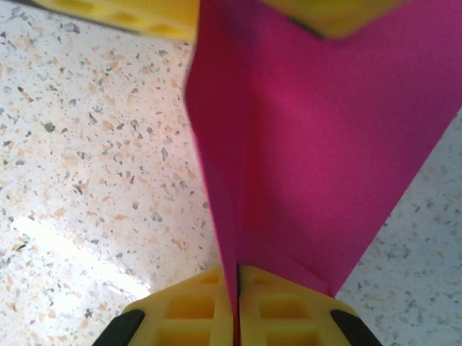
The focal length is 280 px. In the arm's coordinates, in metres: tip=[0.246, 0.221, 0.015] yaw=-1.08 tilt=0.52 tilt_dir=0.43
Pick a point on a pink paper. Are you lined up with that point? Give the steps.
Pink paper: pixel (316, 130)
Going straight down, the gripper lands at: (235, 274)
Error right in the image ≈ 0.026 m
Error up in the image ≈ 0.049 m
Image right, in the arm's axes = (cos(yaw), sin(yaw)) = (cos(-1.08), sin(-1.08)) = (0.471, -0.882)
Image up, in the arm's axes = (-sin(yaw), cos(yaw)) = (0.882, 0.471)
Move = error right × image right + error up × image up = 0.026 × (0.471, -0.882) + 0.049 × (0.882, 0.471) = (0.055, 0.000) m
Target = tip + move = (0.246, 0.221) + (0.055, 0.000) = (0.301, 0.221) m
Distance to move = √(0.055² + 0.000²) = 0.055 m
Lined up (within 0.02 m)? 0.055 ≥ 0.02, so no
